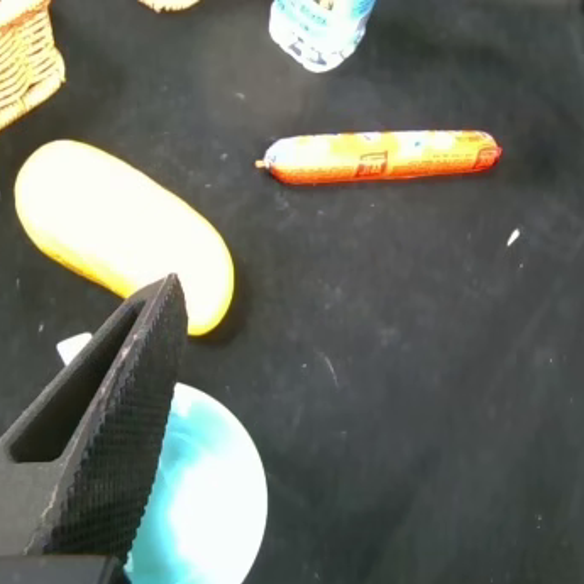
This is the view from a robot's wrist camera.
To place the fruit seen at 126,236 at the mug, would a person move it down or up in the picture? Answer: down
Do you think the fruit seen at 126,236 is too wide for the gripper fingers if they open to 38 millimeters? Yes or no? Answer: yes
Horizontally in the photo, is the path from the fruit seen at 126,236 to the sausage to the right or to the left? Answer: right
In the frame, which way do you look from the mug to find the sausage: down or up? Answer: up
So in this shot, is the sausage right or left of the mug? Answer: right
